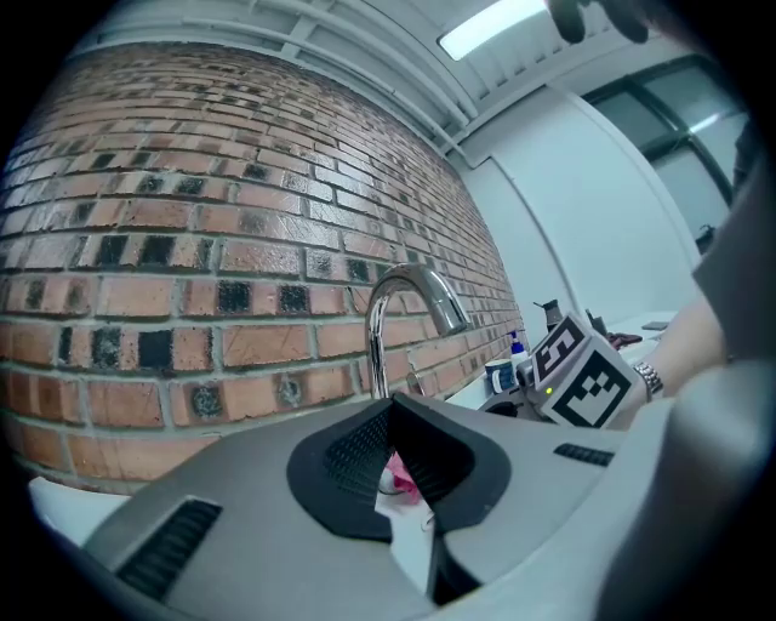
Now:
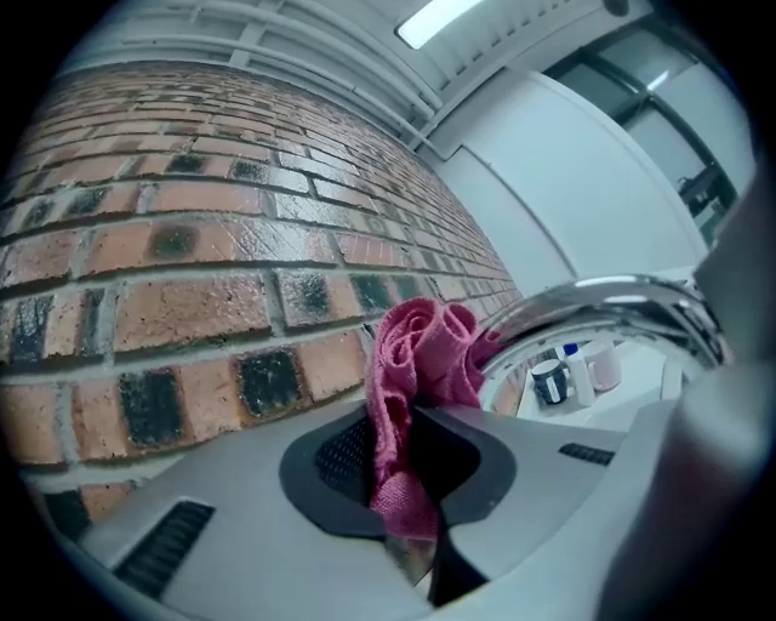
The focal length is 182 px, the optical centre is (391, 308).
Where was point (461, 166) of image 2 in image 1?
[486, 176]
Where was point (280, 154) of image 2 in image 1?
[316, 168]
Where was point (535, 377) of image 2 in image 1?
[487, 369]
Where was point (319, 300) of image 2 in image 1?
[325, 267]
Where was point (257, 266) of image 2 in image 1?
[296, 244]
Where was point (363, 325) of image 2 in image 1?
[347, 286]
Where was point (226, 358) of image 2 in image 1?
[275, 283]
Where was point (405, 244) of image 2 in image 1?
[394, 243]
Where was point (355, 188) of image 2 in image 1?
[366, 197]
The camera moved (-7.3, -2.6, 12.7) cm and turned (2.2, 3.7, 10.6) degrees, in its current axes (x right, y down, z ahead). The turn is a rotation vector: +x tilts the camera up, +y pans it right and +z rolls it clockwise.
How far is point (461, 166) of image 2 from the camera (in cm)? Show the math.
In image 1: (486, 176)
Lens distortion: too large to triangulate
Depth by eye ≈ 134.9 cm
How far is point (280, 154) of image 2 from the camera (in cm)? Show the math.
In image 1: (316, 168)
Lens distortion: too large to triangulate
Depth by eye ≈ 20.8 cm
